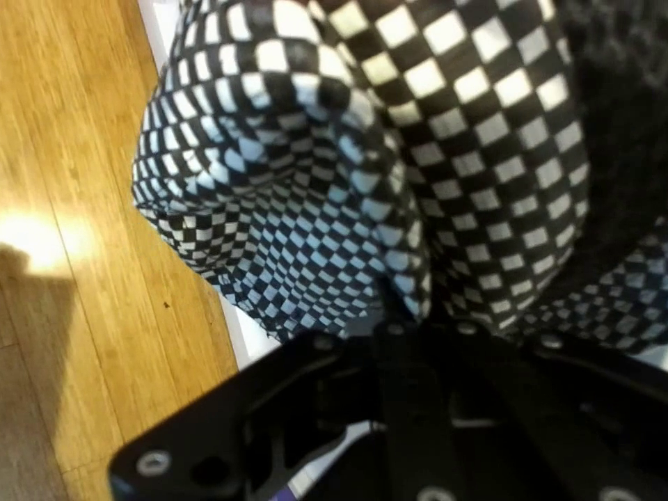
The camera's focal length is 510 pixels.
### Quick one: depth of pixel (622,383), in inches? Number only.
4.2

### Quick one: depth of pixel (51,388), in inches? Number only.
43.6

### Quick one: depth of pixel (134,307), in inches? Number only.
46.0

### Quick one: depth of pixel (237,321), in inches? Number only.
43.6

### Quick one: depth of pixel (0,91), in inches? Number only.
41.9

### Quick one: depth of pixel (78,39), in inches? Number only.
44.3

